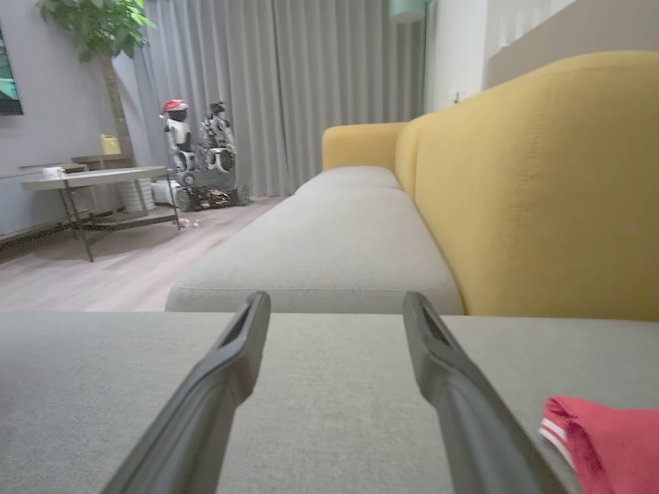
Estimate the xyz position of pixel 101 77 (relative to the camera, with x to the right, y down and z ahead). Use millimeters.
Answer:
(-2080, -1542, 3166)

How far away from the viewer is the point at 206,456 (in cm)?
6.0

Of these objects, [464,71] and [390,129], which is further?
[390,129]

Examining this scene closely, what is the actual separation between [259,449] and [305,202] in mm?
1030

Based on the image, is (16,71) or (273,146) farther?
(273,146)

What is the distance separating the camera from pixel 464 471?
0.060 m

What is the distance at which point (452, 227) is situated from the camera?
0.734 m

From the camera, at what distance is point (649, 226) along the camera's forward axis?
1.405ft

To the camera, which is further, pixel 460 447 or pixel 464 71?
pixel 464 71

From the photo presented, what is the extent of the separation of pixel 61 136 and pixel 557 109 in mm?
3398

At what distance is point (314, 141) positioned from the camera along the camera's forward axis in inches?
143.79

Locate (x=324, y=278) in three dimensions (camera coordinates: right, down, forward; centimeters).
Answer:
(-0.9, 5.6, 60.4)

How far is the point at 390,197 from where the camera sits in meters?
1.306

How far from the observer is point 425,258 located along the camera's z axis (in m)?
0.681

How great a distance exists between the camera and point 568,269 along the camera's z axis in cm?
46.2

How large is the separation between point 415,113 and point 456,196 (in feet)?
10.008

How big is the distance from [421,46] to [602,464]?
148.75 inches

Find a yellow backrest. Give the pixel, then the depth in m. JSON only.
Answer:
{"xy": [578, 178], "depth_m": 0.428}
